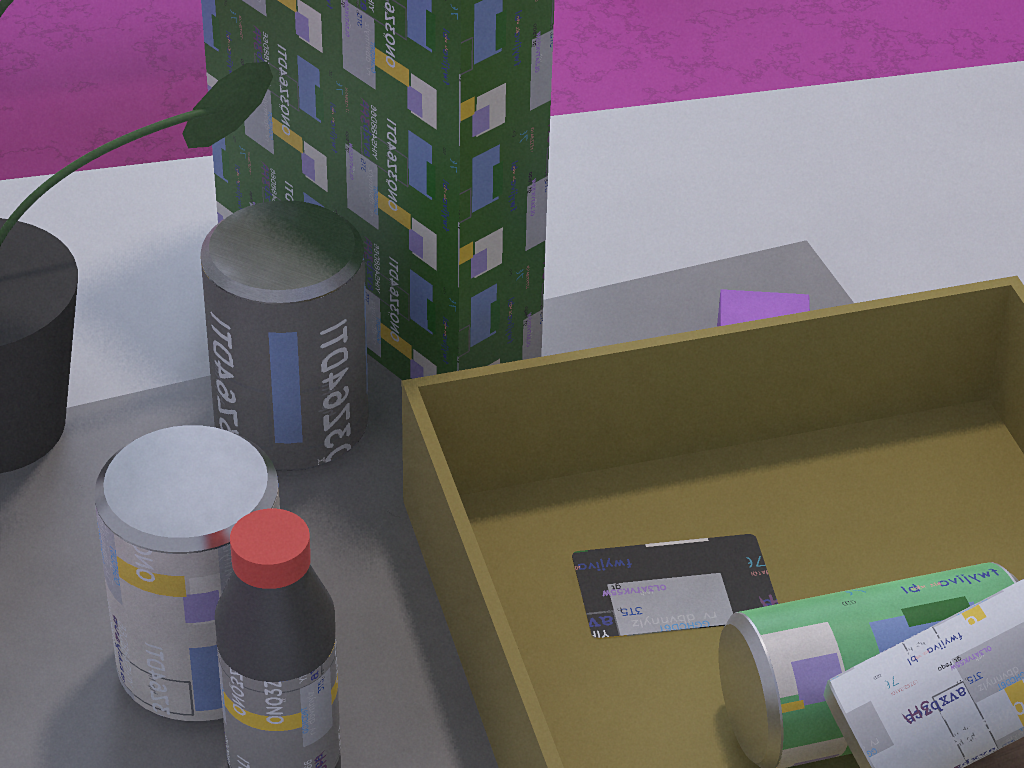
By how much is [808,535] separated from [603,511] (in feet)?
0.312

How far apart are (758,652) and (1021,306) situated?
10.10 inches

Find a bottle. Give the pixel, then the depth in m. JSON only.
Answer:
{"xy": [277, 649], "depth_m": 0.921}

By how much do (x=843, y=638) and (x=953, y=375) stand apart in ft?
0.767

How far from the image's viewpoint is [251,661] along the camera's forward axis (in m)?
0.925

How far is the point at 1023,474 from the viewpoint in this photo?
3.753 ft

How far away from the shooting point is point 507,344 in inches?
45.71

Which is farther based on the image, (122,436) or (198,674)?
(122,436)

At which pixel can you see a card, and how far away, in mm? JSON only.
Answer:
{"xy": [671, 585], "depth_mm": 1083}

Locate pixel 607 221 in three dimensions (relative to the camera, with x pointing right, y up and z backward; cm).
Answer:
(5.1, 8.7, -129.2)

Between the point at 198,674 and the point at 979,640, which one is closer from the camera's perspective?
the point at 979,640

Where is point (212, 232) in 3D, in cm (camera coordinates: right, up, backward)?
(-13.6, 6.9, -109.8)

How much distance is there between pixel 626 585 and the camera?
108.3cm

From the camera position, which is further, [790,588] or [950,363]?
[950,363]

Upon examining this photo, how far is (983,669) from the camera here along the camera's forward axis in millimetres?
907

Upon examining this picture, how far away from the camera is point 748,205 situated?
1305mm

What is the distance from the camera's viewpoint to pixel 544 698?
103.3cm

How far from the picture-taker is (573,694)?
3.394 ft

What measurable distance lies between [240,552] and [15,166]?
1.602 meters
